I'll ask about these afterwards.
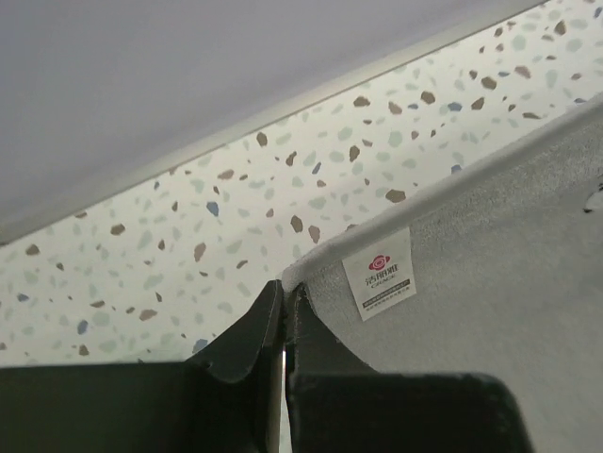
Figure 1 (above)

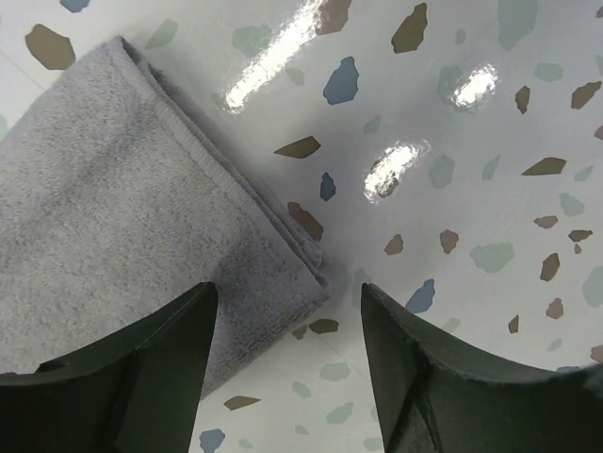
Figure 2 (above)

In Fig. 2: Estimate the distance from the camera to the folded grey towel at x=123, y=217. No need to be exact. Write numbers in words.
Fourteen centimetres.
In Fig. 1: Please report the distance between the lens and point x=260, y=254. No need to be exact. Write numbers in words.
Forty-one centimetres.
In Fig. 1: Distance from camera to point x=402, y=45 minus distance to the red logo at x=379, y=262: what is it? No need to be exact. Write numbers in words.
Twenty-nine centimetres.
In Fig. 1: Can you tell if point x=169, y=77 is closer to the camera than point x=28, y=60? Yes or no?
No.
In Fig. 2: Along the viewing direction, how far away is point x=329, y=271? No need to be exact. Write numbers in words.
Seventeen centimetres.
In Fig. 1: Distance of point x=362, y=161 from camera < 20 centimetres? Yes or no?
No.
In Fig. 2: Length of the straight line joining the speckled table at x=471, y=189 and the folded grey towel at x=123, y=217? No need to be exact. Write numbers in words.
Fourteen centimetres.
